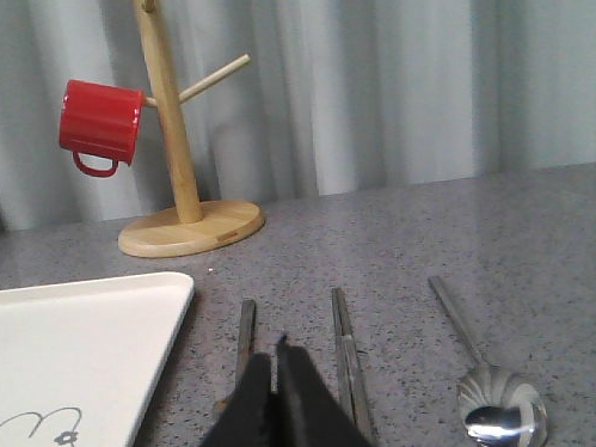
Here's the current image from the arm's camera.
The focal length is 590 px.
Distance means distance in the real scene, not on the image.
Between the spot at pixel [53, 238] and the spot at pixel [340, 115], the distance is 350 mm.
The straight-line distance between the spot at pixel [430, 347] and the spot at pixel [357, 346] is 41 mm.
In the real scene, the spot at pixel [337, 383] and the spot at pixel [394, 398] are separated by 33 mm, point to point.
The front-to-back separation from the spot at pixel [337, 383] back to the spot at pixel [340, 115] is 342 mm.
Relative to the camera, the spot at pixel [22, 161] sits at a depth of 690 mm.
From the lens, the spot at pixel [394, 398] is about 298 mm away.
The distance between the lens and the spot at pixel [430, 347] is 341 mm.
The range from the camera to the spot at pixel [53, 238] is 648 mm.
